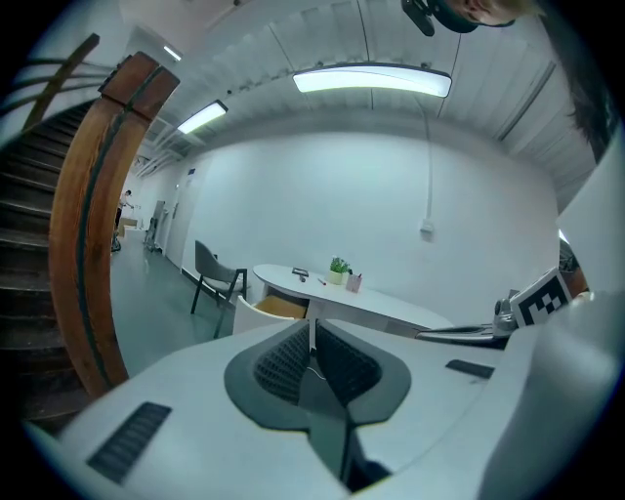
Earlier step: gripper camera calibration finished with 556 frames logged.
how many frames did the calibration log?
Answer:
The calibration logged 556 frames.
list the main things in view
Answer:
A white oval table, a grey chair, a green potted plant, a wooden post, dark stairs, ceiling lights, a black-and-white marker and the gripper.
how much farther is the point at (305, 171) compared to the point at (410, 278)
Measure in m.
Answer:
0.42 m
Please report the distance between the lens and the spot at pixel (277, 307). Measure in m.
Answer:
0.83 m
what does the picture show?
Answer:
A fisheye wrist view of a white-walled room with a gripper in front, an oval table with a plant and a chair beyond it, and a wooden staircase on the left.
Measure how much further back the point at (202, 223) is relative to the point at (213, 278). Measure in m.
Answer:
0.92 m
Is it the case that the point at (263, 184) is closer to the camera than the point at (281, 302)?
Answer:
no
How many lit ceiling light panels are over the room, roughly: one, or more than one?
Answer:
More than one; there are lit panels at the center and further left.
